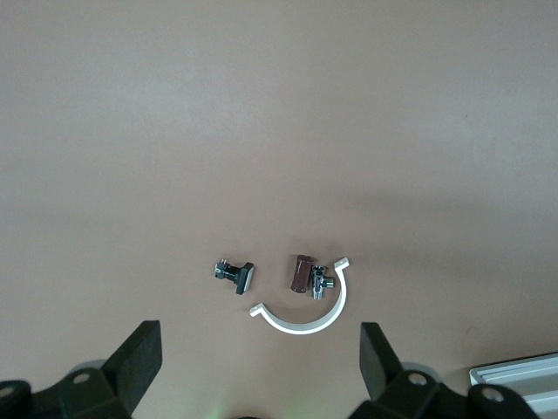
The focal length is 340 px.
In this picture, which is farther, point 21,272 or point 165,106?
point 21,272

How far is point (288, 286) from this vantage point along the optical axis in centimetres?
61.5

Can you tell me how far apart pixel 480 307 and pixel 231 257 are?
465 millimetres

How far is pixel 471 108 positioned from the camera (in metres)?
0.55

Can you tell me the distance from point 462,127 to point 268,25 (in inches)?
13.88

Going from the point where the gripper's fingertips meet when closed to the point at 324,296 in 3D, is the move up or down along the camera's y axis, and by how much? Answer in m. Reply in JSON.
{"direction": "down", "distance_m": 0.089}

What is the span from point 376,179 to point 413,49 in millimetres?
211

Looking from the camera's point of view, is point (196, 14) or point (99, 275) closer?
point (196, 14)

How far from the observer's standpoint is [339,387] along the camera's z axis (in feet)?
2.15

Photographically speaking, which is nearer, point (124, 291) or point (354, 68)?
point (354, 68)

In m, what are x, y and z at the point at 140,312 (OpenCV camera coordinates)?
(-0.265, 0.186, 0.632)

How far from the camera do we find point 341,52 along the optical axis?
53.3 cm

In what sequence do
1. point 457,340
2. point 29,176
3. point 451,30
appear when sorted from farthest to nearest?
1. point 457,340
2. point 29,176
3. point 451,30

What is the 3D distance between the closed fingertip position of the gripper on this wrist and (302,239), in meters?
0.43

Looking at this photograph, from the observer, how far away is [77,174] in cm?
58.2

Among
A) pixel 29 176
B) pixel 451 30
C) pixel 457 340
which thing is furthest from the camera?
pixel 457 340

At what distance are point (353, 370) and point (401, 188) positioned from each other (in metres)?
0.36

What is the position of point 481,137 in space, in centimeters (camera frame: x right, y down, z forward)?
(33.0, -12.5, 55.3)

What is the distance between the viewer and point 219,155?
0.57 meters

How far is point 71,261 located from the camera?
2.017ft

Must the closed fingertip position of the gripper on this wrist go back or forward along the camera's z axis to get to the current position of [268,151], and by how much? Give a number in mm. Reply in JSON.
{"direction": "forward", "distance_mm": 403}

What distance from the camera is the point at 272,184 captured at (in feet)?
1.90

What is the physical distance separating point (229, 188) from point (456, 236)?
404mm

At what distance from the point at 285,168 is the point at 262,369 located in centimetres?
38.8

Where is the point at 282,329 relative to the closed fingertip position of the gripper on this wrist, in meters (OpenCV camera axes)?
(0.011, 0.148, 0.447)

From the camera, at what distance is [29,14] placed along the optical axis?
53.2 centimetres

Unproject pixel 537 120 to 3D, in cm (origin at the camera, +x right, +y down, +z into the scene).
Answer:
(41.7, -15.2, 54.6)
